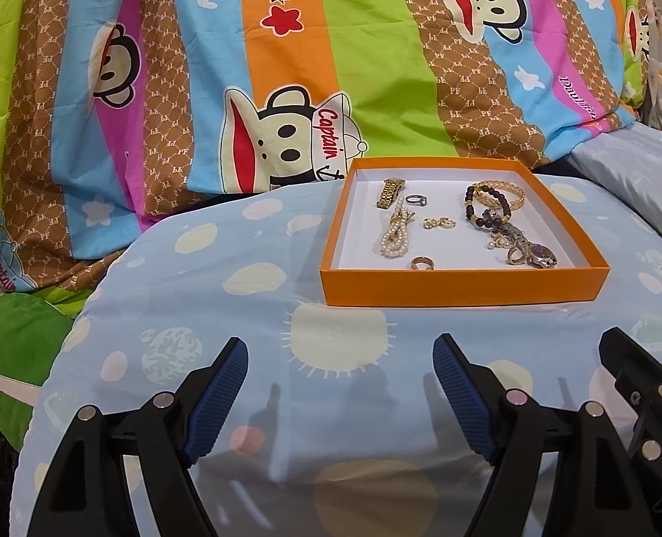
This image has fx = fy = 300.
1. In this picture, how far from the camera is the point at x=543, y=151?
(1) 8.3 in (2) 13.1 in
2
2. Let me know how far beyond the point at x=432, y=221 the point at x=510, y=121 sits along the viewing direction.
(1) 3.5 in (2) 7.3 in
1
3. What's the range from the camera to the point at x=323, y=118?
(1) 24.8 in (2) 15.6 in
2
